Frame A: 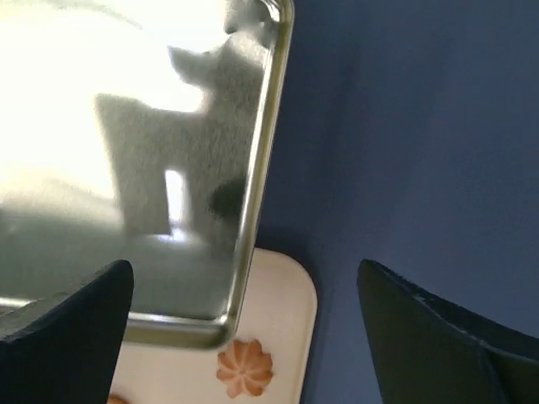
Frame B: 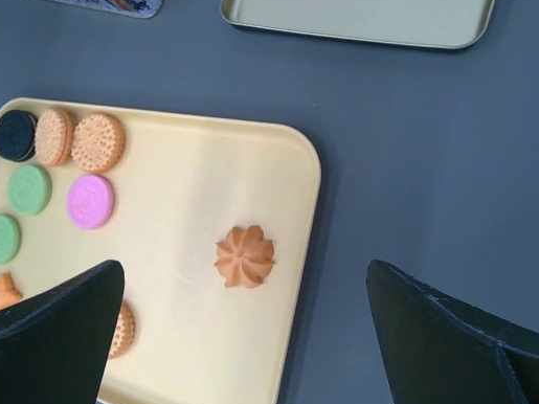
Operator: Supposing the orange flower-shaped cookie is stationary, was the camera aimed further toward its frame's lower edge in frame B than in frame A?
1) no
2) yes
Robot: 2
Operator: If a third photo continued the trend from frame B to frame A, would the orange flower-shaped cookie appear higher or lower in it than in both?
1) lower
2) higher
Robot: 1
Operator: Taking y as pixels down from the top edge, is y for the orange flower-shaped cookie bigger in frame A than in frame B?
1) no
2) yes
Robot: 2
